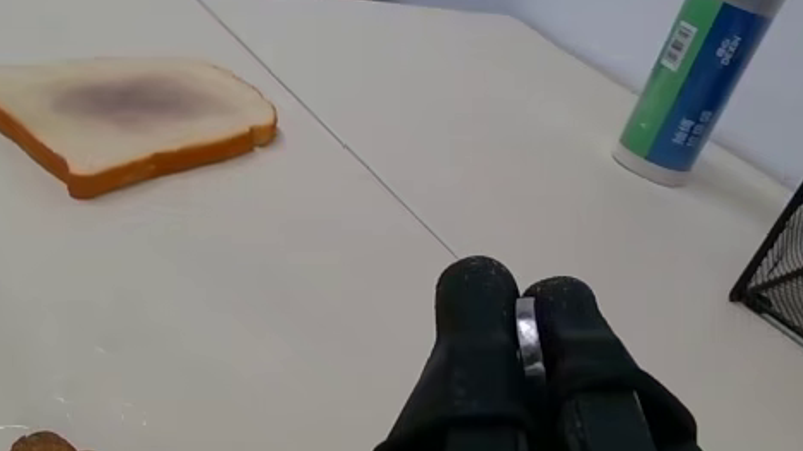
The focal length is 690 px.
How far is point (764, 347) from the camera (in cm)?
34.4
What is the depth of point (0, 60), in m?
0.36
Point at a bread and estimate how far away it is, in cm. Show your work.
Location: (108, 124)
Edge pixels: (6, 134), (274, 117)
Size in the image = √((274 − 6)² + (134 − 117)²) = 269 px
Actual size ≈ 12.4 cm
Distance from the camera = focal length × actual size / size in the image = 690 × 12.4 / 269 = 31.8 cm
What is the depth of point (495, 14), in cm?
78.6
